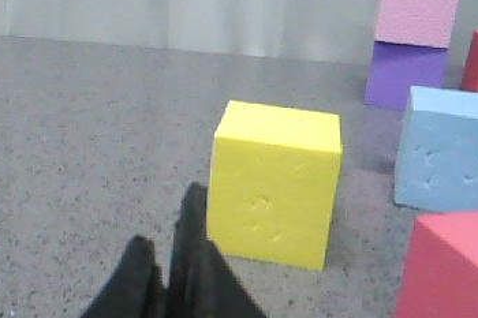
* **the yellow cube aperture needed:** 5.9 centimetres
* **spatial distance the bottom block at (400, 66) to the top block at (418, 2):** 5.7 centimetres
